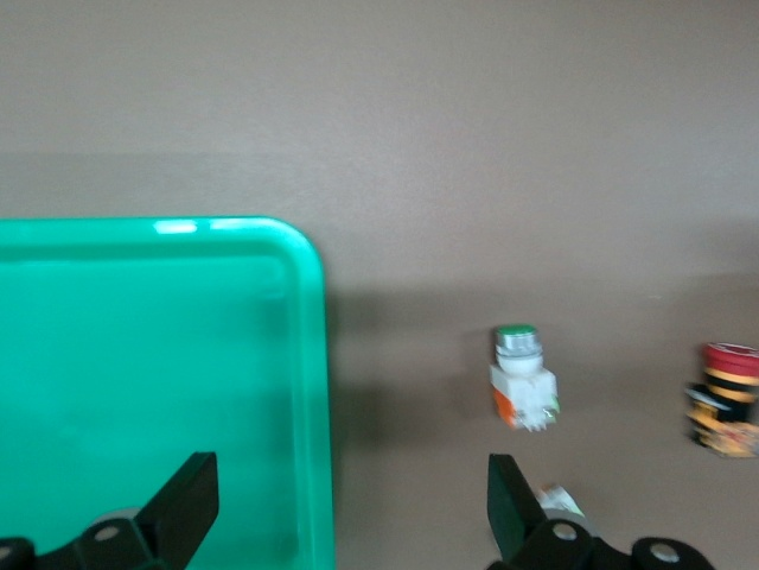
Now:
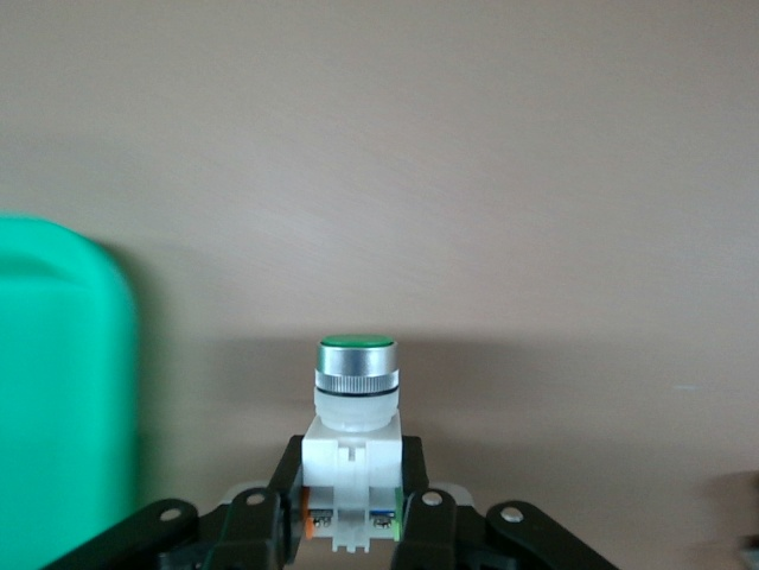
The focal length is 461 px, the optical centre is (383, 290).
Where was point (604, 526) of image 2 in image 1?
[614, 386]
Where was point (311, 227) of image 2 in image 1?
[424, 208]
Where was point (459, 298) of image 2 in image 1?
[521, 248]
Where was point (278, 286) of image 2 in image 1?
[404, 249]
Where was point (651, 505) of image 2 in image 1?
[642, 370]
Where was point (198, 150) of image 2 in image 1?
[344, 159]
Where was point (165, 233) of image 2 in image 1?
[327, 218]
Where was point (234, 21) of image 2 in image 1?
[362, 66]
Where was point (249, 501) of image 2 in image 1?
on the gripper
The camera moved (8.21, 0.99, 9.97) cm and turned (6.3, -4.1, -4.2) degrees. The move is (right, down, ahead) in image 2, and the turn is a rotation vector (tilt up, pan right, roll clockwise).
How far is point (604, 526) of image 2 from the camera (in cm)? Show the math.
In image 1: (614, 386)
Lens distortion: small
Without the rotation = (614, 386) rotated by (-6.3, 4.1, 4.2) degrees = (655, 465)
Parallax in y = 465 - 526 = -61 px
Pixels from centre = 465 - 290 = 175 px
Depth = (focal length * move down - pixels from centre * move ahead) / parallax = (461 * 0.99 - 175 * 9.97) / (-61) = (456.39 - 1744.75) / (-61) = -1288.36 / (-61) = 21.1 cm
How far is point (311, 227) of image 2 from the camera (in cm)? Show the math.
In image 1: (424, 208)
Lens distortion: small
Without the rotation = (424, 208) rotated by (-6.3, 4.1, 4.2) degrees = (461, 263)
Parallax in x = 461 - 311 = 150 px
Pixels from centre = 461 - 383 = 78 px
Depth = (focal length * move right - pixels from centre * move ahead) / parallax = (461 * 8.21 - 78 * 9.97) / 150 = (3784.81 - 777.66) / 150 = 3007.15 / 150 = 20.0 cm
